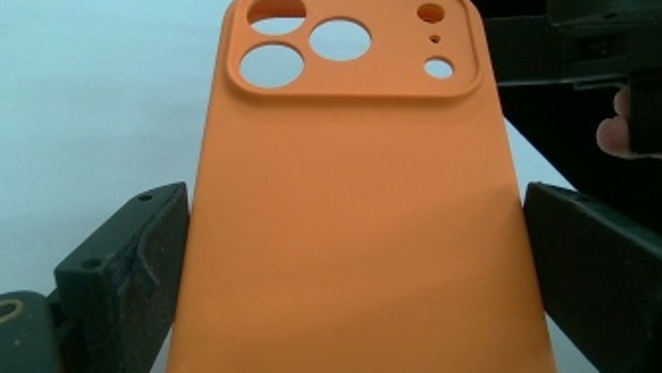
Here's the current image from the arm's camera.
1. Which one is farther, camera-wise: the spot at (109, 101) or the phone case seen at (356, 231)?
spot at (109, 101)
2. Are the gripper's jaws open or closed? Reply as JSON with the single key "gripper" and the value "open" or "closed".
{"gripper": "open"}
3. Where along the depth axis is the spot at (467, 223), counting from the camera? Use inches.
3.4
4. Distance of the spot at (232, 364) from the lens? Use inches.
2.9
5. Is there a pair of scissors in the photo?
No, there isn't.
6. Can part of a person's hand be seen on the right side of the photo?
Yes, fingertips are visible.
